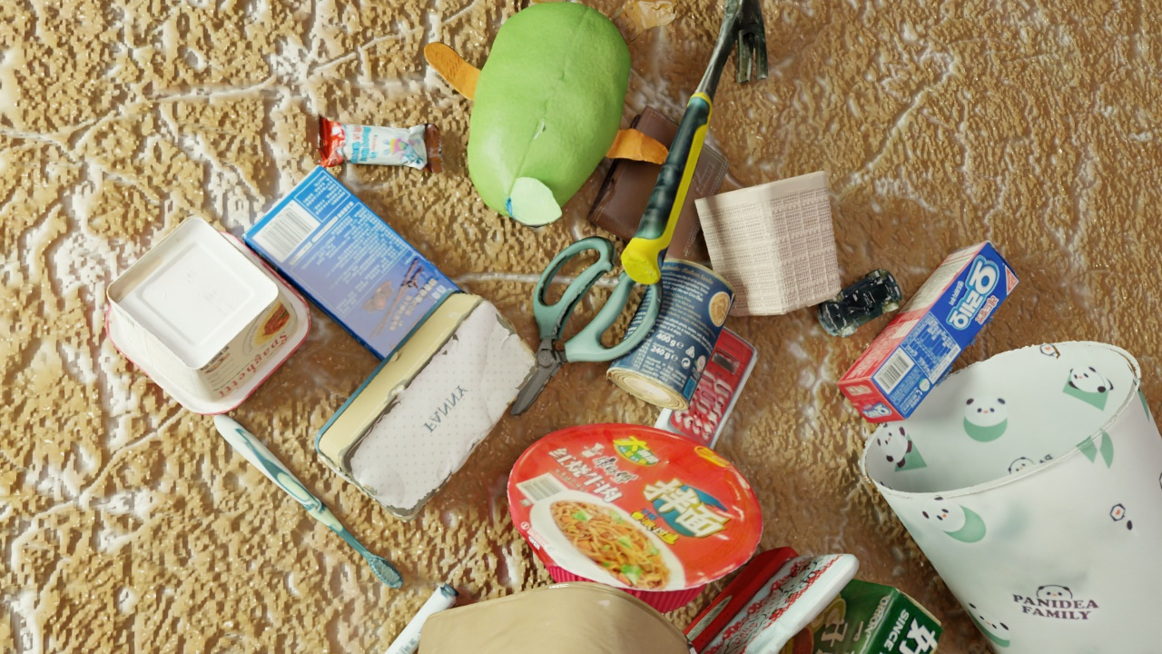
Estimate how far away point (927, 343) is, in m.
0.776
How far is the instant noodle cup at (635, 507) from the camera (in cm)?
63.8
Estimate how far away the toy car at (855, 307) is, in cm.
79.9
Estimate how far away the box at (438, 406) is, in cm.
63.9
